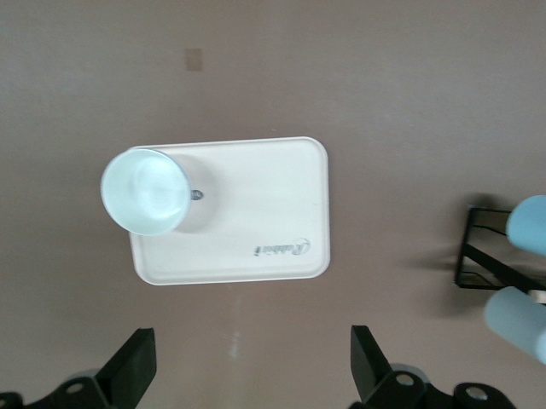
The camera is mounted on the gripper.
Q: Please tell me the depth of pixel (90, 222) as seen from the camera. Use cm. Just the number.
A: 52.0
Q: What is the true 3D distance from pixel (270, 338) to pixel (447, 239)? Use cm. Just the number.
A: 33.4
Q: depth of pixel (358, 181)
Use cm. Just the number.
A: 50.5
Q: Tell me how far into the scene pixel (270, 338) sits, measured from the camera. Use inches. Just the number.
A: 22.1
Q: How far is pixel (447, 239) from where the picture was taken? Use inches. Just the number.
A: 20.6
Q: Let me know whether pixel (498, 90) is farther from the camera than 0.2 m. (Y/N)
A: Y
